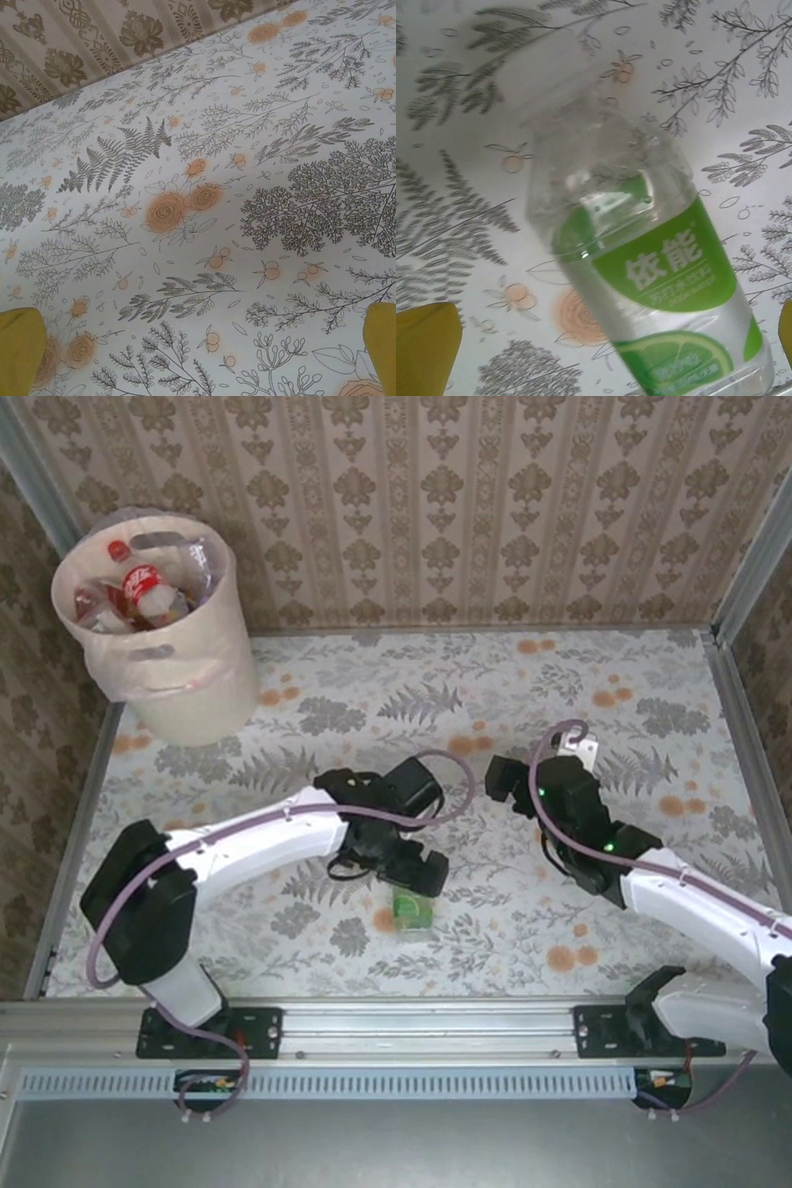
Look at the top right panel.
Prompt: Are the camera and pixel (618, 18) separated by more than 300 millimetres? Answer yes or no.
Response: No.

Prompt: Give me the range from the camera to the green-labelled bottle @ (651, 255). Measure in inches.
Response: Approx. 4.1 inches.

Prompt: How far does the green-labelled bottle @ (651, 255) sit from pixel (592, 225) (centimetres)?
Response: Approx. 2.2 centimetres.

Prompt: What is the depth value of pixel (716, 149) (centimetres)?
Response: Approx. 15.4 centimetres.

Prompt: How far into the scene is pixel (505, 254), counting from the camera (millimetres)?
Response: Approx. 161 millimetres.

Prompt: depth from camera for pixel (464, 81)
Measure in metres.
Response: Approx. 0.137 metres.

